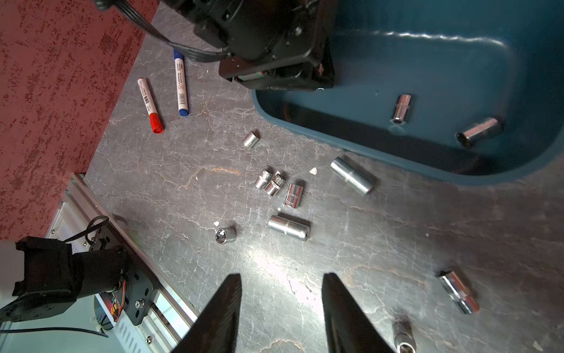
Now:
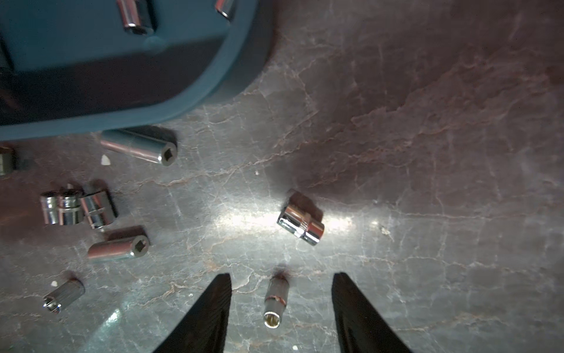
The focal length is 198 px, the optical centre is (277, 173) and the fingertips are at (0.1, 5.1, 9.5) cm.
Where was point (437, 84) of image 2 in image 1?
out of view
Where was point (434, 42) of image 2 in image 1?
out of view
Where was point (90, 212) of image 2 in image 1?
[291, 194]
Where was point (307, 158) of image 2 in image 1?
[478, 246]
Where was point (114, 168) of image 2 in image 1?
[316, 178]
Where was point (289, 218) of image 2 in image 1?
[450, 281]
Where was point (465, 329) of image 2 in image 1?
out of view
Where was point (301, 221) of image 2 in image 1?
[461, 289]
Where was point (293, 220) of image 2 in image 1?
[453, 285]
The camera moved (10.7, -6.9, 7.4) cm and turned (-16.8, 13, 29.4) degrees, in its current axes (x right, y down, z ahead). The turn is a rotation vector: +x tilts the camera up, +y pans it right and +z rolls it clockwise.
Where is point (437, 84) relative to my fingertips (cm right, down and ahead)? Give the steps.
Same point in image 1: out of view, so can't triangulate
Estimated depth ≈ 11.0 cm
Right of the camera ≈ 8.9 cm
Down from the camera ≈ -4.6 cm
From the fingertips = (right, down, depth) - fingertips = (8.9, -4.6, 11.0) - (0.1, 5.1, 9.5) = (8.8, -9.7, 1.5) cm
Is that point where the fingertips would close? no
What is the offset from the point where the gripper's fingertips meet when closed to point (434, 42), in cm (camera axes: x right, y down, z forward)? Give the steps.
Same point in image 1: out of view, so can't triangulate
Estimated depth ≈ 10.6 cm
Right of the camera ≈ 8.4 cm
Down from the camera ≈ -6.5 cm
From the fingertips = (right, down, depth) - fingertips = (8.4, -6.5, 10.6) - (0.1, 5.1, 9.5) = (8.3, -11.6, 1.1) cm
Is that point where the fingertips would close? no
